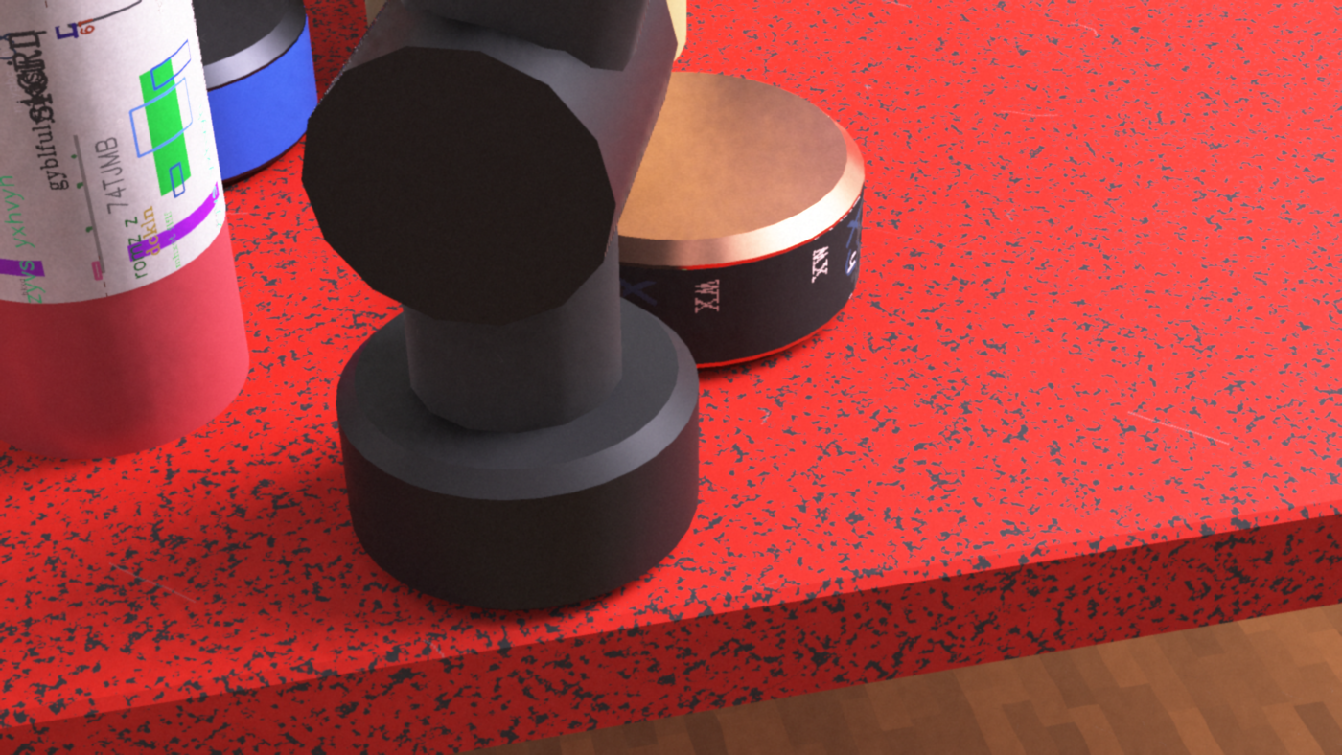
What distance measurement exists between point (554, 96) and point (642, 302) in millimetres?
118

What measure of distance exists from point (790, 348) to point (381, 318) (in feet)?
0.313

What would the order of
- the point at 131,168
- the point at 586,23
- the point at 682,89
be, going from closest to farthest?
the point at 586,23 < the point at 131,168 < the point at 682,89

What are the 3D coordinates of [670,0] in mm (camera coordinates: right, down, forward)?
(0, -105, 562)

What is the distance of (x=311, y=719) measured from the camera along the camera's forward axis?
38.6cm

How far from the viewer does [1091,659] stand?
5.383 ft

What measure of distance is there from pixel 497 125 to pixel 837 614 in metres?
0.128

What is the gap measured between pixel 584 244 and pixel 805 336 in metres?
0.125

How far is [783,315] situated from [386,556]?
4.29 inches

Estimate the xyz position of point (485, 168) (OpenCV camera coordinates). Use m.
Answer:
(-0.031, -0.035, 0.335)

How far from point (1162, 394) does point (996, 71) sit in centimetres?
15.3

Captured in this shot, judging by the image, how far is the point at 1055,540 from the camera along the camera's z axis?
40.6 centimetres

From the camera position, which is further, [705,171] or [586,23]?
[705,171]

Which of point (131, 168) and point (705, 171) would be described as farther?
point (705, 171)

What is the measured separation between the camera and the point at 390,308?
1.561 feet

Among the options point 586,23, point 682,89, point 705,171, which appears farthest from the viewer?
point 682,89

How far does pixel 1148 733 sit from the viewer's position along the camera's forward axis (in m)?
1.574

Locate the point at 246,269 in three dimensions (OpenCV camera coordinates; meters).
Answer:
(-0.102, -0.026, 0.490)

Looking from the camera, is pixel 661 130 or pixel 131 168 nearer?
pixel 131 168

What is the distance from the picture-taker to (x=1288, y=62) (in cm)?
57.1

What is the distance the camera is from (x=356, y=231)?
0.347 metres

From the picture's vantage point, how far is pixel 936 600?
1.326ft

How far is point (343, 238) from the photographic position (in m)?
0.349
